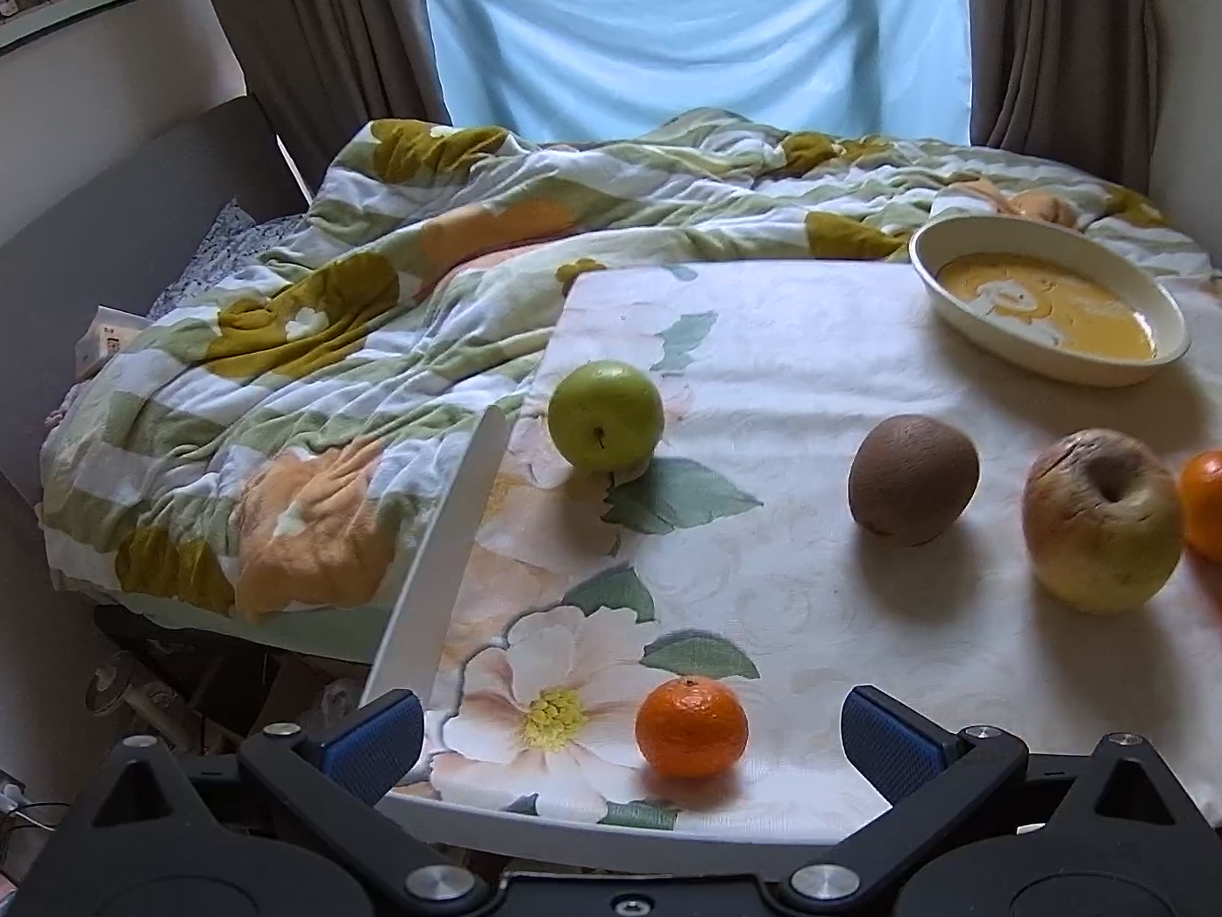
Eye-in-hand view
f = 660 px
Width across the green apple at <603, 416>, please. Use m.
0.052 metres
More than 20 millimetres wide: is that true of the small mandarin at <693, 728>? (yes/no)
yes
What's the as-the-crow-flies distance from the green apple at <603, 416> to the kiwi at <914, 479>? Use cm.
13.4 centimetres
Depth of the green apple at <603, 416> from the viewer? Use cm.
28.2 centimetres
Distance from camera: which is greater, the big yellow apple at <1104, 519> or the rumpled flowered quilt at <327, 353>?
the rumpled flowered quilt
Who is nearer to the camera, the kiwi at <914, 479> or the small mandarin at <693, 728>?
the small mandarin
